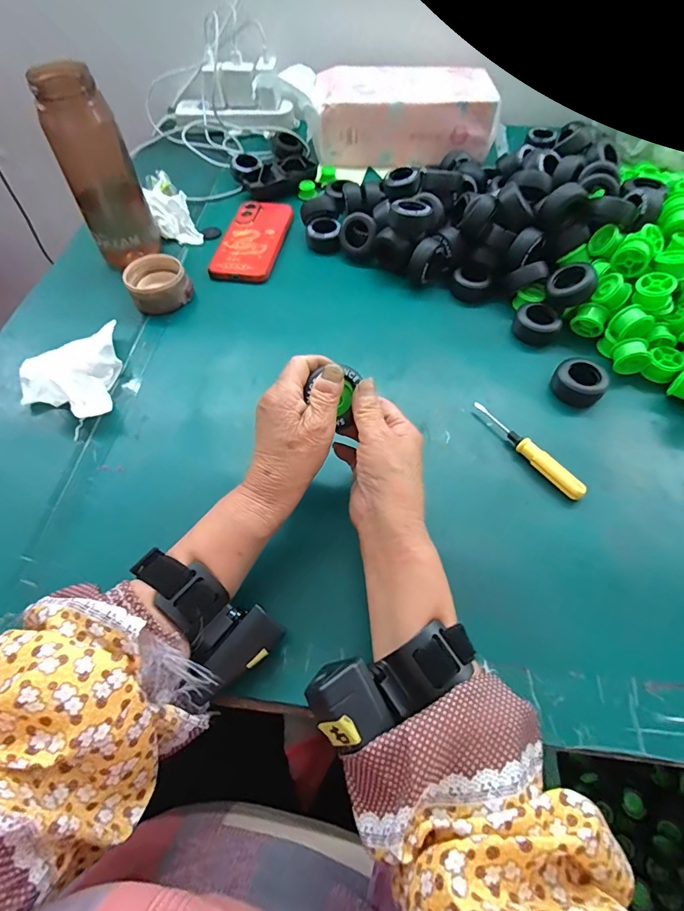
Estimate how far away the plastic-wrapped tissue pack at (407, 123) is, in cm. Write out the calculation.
Opposite edges: (318, 116), (499, 116)
True span across the line of sight ≈ 28.5 cm
Apparent span = 499 − 318 = 181 px
Focal length ≈ 430 px
Distance from the camera = focal length × true span / apparent span = 430 × 28.5 / 181 = 67.7 cm
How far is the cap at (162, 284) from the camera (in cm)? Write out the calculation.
Opposite edges: (141, 256), (173, 312)
True span across the line of sight ≈ 7.6 cm
Apparent span = √((173 − 141)² + (312 − 256)²) = 64 px
Distance from the camera = focal length × true span / apparent span = 430 × 7.6 / 64 = 51.1 cm
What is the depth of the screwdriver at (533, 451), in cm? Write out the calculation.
Opposite edges: (474, 403), (583, 498)
True span across the line of sight ≈ 13.3 cm
Apparent span = √((583 − 474)² + (498 − 403)²) = 145 px
Distance from the camera = focal length × true span / apparent span = 430 × 13.3 / 145 = 39.4 cm
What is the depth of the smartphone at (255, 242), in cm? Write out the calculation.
Opposite edges: (268, 202), (234, 281)
True span across the line of sight ≈ 11.4 cm
Apparent span = √((268 − 234)² + (281 − 202)²) = 86 px
Distance from the camera = focal length × true span / apparent span = 430 × 11.4 / 86 = 57.0 cm
